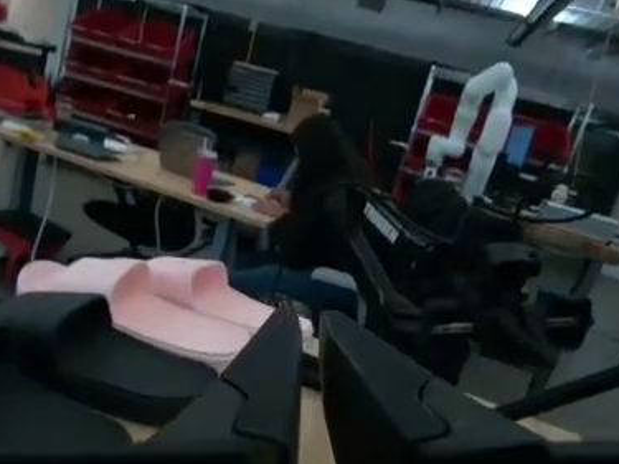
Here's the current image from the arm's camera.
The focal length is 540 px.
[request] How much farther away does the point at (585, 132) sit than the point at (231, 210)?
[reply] 8.6 ft
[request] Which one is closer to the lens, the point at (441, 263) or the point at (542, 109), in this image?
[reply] the point at (441, 263)
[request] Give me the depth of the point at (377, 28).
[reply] 15.2 ft
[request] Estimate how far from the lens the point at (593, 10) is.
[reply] 14.8 ft
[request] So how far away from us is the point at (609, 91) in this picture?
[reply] 15.7 ft
